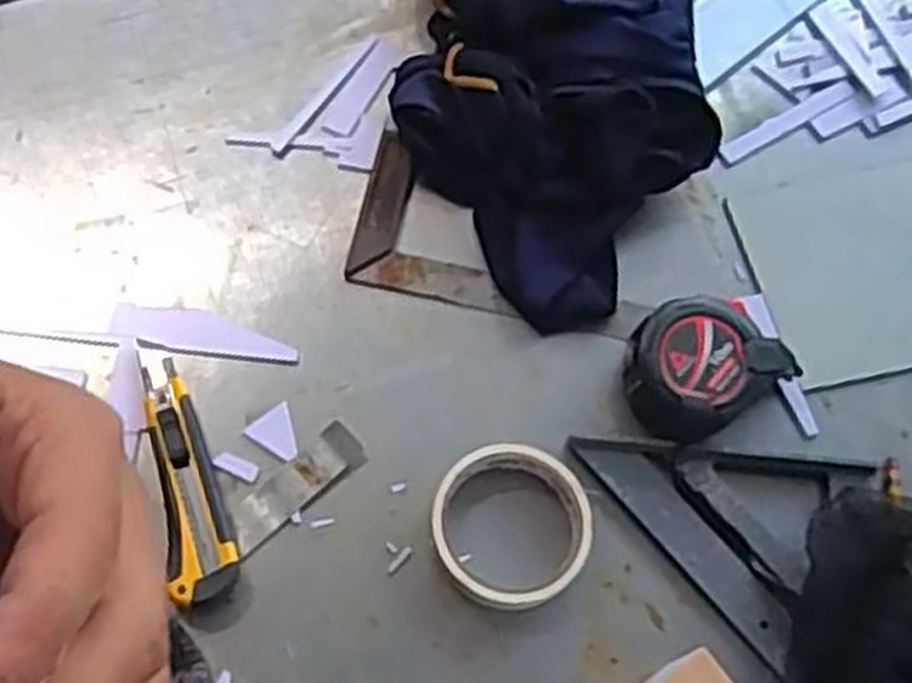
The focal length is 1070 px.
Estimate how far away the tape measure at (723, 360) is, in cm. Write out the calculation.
Edges: (645, 429), (778, 338)
Physical span across the view ≈ 9.6 cm
Span in the image = sqrt((778 - 645)^2 + (429 - 338)^2) = 161 px
Depth = focal length * physical span / span in the image = 1070 * 9.6 / 161 = 63.8 cm
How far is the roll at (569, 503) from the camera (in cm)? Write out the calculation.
Edges: (510, 443), (510, 611)
Physical span across the view ≈ 9.5 cm
Span in the image = 611 - 443 = 168 px
Depth = focal length * physical span / span in the image = 1070 * 9.5 / 168 = 60.5 cm
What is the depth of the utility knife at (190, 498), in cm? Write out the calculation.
Edges: (170, 358), (208, 602)
Physical span across the view ≈ 14.5 cm
Span in the image = sqrt((208 - 170)^2 + (602 - 358)^2) = 247 px
Depth = focal length * physical span / span in the image = 1070 * 14.5 / 247 = 62.8 cm
